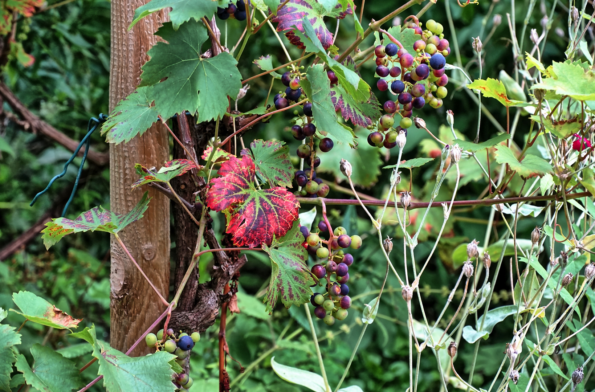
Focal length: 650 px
Input: Depth to the ripening grape bunch at (x=410, y=79), please. A rough figure will do.
Output: Approximately 61 cm.
Input: What's the distance to the blue plastic tie from the camera position? A rough figure will do.
Output: Approximately 70 cm.
Input: Need depth of the leaf with brown spots at (x=93, y=222) from the camera. A rough figure will do.
Output: Approximately 63 cm.
Input: What distance separates the ripening grape bunch at (x=410, y=79) from the blue plastic tie at (x=72, y=158)? A rough figure will do.
Output: Approximately 37 cm.
Input: Tell me the distance between the leaf with brown spots at (x=93, y=222) and the leaf with red veins at (x=250, y=204). A rough figure will do.
Output: Approximately 16 cm.
